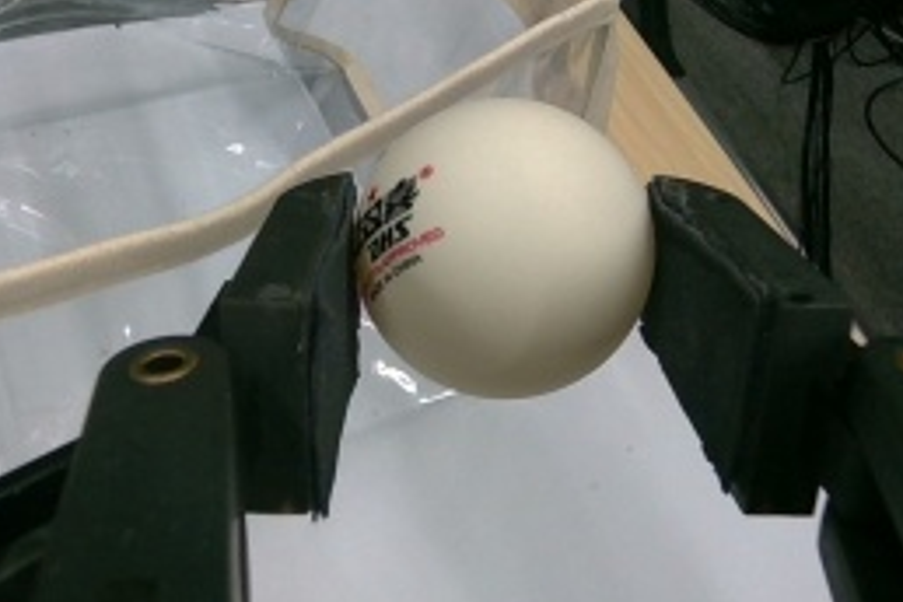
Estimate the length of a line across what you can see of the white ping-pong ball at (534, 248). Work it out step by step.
Physical size ≈ 3.4 cm
Edges: (358, 248), (652, 248)
Size in the image = 652 − 358 = 294 px
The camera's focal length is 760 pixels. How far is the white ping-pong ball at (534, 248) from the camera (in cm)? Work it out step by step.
Distance from the camera = focal length × physical size ÷ size in the image = 760 × 3.4 ÷ 294 = 8.8 cm
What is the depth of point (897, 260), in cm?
130.4
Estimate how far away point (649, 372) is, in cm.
38.0
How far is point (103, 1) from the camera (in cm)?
37.6
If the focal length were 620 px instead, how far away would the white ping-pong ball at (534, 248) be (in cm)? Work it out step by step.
Distance from the camera = focal length × physical size ÷ size in the image = 620 × 3.4 ÷ 294 = 7.2 cm
